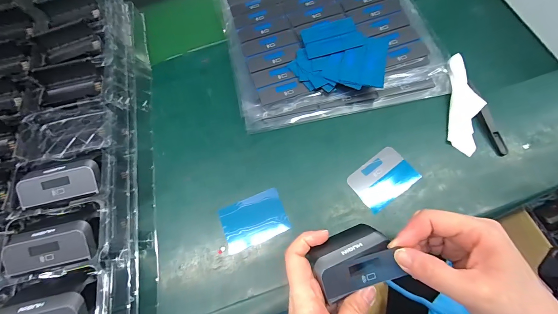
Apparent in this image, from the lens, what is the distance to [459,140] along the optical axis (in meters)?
0.310

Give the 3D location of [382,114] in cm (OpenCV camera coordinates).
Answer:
(12.8, -5.3, 32.7)

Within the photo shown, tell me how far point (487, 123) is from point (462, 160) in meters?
0.055

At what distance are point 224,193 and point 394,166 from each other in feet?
0.656

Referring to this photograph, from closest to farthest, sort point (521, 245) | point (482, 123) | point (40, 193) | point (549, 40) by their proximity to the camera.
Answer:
point (40, 193), point (482, 123), point (549, 40), point (521, 245)

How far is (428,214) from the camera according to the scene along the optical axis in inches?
8.03

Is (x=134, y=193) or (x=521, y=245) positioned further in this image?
(x=521, y=245)

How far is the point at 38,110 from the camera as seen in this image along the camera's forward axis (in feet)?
1.013

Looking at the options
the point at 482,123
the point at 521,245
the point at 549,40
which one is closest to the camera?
the point at 482,123

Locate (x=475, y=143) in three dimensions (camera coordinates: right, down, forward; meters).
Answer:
(0.227, -0.016, 0.306)

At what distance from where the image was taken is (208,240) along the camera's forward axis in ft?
0.954

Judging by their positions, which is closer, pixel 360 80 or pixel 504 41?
pixel 360 80

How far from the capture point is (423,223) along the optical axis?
206mm

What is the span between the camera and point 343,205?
0.295 m

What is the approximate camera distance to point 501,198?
28.7 centimetres

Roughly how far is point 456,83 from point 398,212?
17.9 cm

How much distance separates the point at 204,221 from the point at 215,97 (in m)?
0.164

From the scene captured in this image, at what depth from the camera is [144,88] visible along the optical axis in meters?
0.364

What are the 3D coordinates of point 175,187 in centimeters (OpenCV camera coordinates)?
(-12.2, 3.6, 31.3)

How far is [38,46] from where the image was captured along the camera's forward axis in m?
0.335

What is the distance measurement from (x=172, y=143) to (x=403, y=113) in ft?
0.953

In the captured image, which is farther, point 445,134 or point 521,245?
point 521,245

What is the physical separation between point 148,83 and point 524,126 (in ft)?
1.596
